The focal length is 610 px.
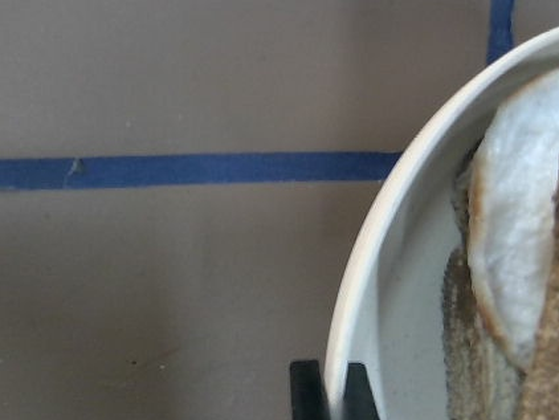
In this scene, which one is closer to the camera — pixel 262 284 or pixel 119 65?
pixel 119 65

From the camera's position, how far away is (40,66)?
183 millimetres

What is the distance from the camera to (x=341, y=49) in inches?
7.74

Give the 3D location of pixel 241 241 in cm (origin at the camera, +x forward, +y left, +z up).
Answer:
(20.6, 1.3, -1.1)

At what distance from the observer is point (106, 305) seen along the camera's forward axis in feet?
0.669

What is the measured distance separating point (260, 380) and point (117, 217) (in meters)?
0.077

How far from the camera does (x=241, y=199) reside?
0.666 ft

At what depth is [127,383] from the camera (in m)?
0.212

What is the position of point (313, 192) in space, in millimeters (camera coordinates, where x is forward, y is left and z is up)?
(207, -11, 6)

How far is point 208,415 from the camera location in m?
0.220

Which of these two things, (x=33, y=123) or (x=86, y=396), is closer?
(x=33, y=123)

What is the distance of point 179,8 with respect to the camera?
185 mm

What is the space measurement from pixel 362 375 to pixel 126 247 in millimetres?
90

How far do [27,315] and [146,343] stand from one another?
1.55 inches

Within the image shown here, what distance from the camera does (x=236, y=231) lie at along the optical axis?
20.5cm

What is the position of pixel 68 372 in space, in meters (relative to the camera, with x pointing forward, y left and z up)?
(0.207, 0.070, -0.054)

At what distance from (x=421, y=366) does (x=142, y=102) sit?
120 millimetres

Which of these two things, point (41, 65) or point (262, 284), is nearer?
point (41, 65)

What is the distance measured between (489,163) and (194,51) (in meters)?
0.095

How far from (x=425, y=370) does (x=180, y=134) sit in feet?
0.352

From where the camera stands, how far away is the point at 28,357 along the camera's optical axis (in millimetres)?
204
